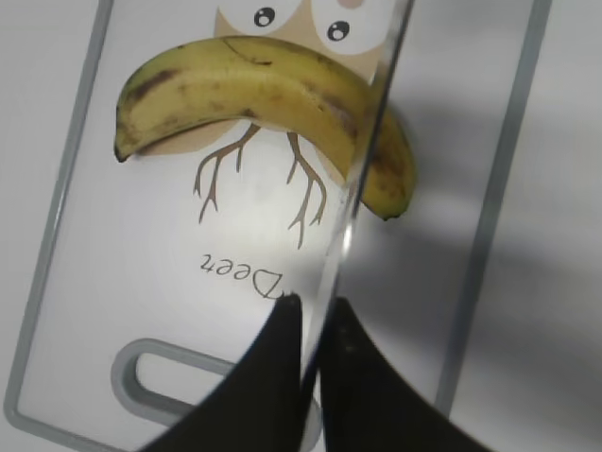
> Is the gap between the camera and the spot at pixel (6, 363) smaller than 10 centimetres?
No
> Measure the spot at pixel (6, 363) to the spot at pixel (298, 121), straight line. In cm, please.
20.8
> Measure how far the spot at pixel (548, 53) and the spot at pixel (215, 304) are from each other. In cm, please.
19.8
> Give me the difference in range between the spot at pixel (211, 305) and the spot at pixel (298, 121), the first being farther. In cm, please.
3.7
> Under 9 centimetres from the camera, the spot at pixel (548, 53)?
No
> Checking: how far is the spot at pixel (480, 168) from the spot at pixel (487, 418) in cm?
11.9
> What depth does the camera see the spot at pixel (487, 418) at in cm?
22.5
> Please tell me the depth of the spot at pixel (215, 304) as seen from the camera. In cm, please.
23.5
